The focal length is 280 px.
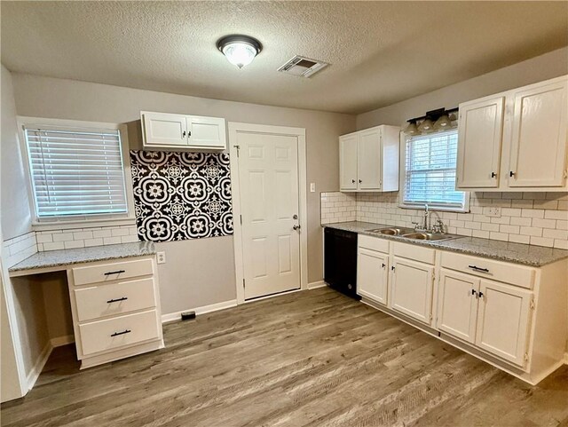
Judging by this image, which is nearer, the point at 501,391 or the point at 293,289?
the point at 501,391

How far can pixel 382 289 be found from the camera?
2975mm

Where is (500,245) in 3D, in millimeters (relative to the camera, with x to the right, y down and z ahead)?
(1793, 264, 2297)

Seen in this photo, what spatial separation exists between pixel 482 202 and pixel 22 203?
13.1 ft

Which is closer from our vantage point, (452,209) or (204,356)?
(204,356)

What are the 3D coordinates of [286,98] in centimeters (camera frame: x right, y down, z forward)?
(2, -128, 311)

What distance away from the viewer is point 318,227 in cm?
382

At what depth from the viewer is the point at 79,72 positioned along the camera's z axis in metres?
2.30

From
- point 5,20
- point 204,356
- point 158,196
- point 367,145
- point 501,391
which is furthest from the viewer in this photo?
point 367,145

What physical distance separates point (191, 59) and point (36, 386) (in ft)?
8.72

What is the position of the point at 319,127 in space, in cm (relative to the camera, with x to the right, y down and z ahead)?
(48, -115, 371)

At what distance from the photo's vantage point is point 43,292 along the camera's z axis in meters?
2.47

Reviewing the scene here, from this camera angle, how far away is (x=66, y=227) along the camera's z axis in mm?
2502

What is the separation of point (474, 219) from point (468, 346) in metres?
1.14

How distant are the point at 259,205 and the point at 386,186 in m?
1.54

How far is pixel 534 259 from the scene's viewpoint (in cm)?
185

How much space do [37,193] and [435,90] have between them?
12.9 ft

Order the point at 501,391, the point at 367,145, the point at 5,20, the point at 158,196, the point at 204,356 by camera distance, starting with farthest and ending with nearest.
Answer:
the point at 367,145 → the point at 158,196 → the point at 204,356 → the point at 501,391 → the point at 5,20

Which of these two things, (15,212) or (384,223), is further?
(384,223)

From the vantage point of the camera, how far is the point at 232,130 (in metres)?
3.14

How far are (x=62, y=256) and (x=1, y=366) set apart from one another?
2.59ft

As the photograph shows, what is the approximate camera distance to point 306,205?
12.1 ft

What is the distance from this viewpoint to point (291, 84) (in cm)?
266
